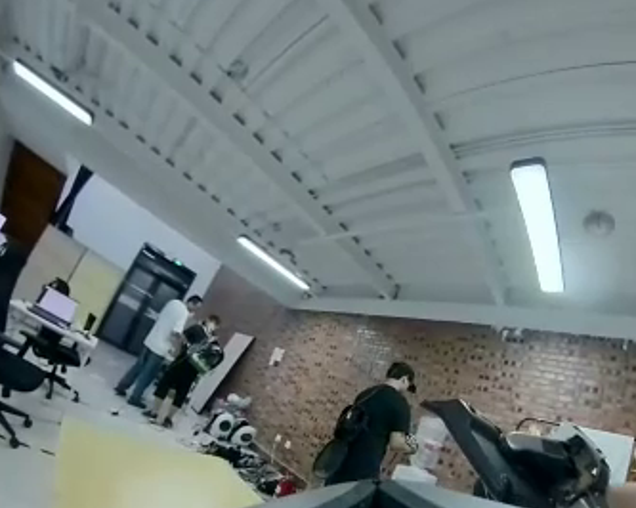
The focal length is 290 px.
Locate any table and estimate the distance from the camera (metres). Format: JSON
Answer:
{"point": [127, 487], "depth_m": 0.49}
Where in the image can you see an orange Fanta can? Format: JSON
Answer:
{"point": null}
